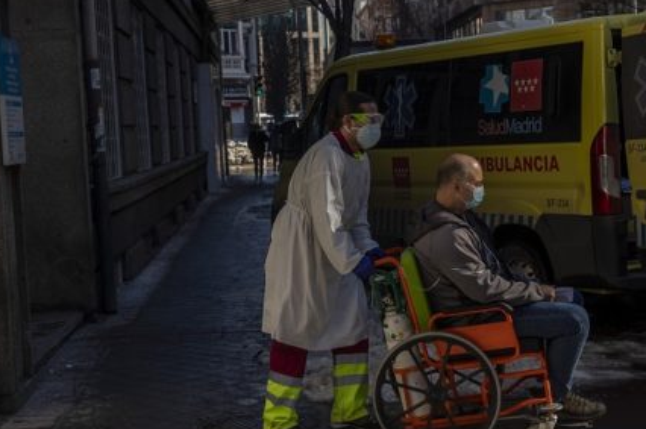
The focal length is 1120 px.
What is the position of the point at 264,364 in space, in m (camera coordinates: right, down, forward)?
(-0.41, 1.07, 8.04)

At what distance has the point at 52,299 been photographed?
1024 centimetres

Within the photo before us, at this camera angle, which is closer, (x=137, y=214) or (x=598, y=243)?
(x=598, y=243)

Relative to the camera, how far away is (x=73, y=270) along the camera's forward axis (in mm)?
10267

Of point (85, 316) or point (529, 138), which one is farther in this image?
point (85, 316)

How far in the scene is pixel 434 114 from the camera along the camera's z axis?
9611mm

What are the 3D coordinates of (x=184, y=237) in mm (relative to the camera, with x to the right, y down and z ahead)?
(-2212, 359, 18048)

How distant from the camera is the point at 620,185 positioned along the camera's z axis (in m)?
8.00

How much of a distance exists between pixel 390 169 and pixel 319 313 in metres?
4.26

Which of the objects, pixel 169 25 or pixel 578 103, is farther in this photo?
pixel 169 25

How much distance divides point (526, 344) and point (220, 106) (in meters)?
34.3

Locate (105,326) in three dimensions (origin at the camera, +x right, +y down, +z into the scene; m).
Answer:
(-1.90, 0.98, 9.92)

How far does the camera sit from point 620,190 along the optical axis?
7987 millimetres

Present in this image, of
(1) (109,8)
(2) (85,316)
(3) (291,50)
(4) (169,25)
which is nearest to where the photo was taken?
(2) (85,316)

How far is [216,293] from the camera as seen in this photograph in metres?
11.6

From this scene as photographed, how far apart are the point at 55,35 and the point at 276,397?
534 cm

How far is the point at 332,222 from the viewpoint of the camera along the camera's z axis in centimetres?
593

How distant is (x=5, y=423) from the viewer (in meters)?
6.71

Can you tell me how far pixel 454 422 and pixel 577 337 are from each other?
76 cm

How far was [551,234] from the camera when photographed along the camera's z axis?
8341mm

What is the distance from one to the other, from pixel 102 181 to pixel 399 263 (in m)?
5.24

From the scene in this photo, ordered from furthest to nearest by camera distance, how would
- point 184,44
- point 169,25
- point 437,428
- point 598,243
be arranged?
1. point 184,44
2. point 169,25
3. point 598,243
4. point 437,428

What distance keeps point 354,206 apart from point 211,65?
2695cm
